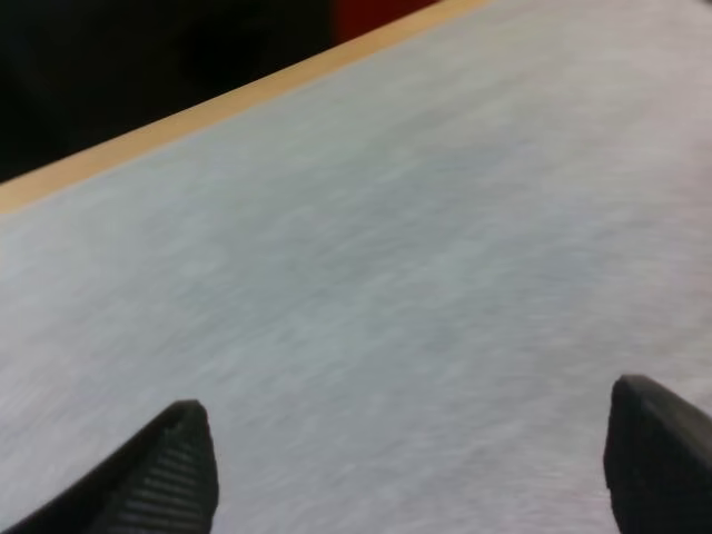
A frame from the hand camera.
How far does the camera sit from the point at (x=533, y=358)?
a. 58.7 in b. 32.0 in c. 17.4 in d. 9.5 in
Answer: c. 17.4 in
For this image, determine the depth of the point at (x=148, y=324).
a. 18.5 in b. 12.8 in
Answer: a. 18.5 in
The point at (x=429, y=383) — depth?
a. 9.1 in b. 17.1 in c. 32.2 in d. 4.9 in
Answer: b. 17.1 in
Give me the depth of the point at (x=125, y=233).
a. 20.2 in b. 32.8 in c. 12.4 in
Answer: a. 20.2 in
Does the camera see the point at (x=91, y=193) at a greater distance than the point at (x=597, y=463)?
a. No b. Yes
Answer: b. Yes
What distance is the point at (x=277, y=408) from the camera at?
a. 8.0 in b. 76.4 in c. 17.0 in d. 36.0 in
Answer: c. 17.0 in
